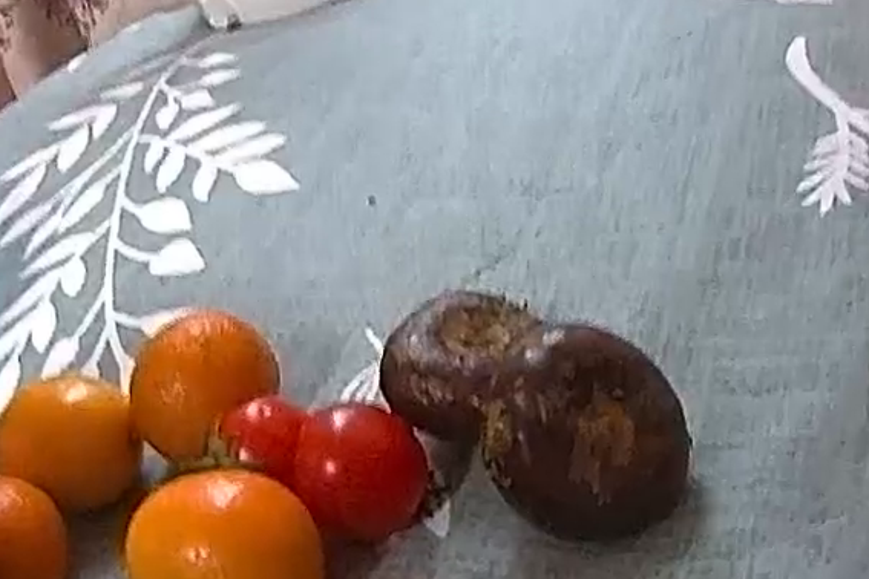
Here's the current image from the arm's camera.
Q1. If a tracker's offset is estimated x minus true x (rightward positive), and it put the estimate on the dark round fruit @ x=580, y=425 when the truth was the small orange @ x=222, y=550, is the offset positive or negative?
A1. positive

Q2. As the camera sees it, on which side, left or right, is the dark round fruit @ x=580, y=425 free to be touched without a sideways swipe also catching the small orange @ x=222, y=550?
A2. right

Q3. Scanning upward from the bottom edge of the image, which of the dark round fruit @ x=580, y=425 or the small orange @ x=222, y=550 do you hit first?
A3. the small orange

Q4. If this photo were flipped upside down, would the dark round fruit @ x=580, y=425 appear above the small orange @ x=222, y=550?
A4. no

